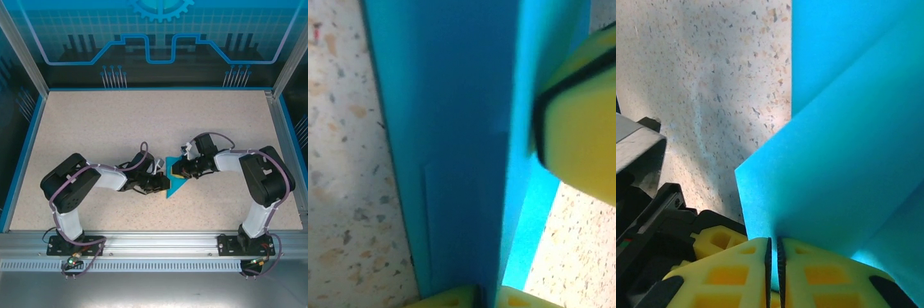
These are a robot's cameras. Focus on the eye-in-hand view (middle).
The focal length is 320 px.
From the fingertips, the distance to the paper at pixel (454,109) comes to 0.057 metres.
